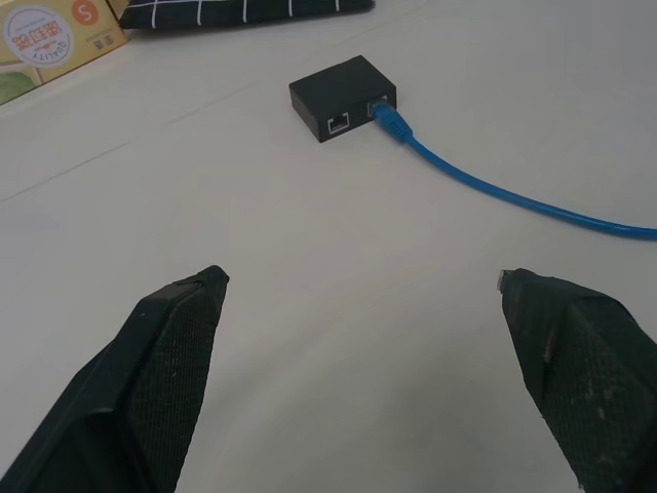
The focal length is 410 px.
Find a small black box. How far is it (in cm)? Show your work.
Location: (334, 98)
Edges: (300, 115), (386, 79)
Apparent span = sqrt((386 - 300)^2 + (115 - 79)^2) = 93 px
Actual span: about 5.7 cm
Depth = focal length * actual span / apparent span = 410 * 5.7 / 93 = 25.1 cm
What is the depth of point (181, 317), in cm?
7.4
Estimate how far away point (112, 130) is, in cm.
28.8
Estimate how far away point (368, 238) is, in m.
0.201
